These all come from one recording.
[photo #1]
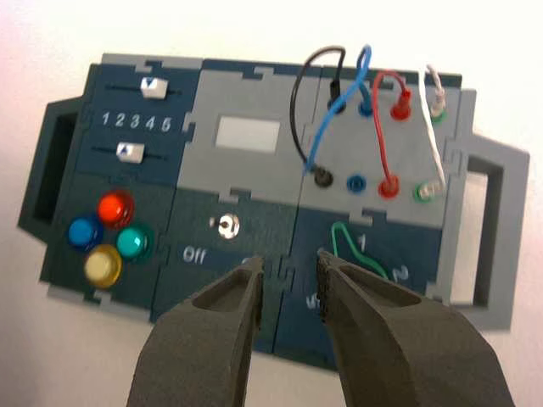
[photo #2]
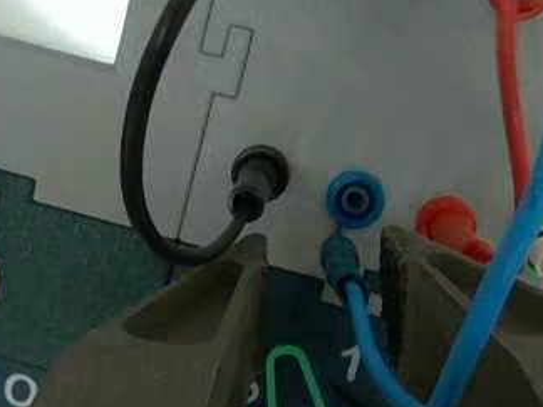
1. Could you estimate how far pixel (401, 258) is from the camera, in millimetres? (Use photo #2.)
123
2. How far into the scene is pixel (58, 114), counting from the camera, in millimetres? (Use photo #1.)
321
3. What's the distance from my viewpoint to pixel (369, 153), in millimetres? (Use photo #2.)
166
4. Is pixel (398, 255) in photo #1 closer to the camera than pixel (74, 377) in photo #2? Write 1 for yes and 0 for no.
0
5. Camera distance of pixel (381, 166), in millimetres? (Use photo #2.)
166
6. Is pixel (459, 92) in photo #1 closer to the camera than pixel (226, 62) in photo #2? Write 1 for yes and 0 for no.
0
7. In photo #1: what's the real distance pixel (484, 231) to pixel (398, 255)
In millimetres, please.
62
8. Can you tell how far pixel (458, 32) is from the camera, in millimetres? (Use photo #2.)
158
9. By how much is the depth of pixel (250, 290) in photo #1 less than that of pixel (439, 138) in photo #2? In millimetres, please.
64
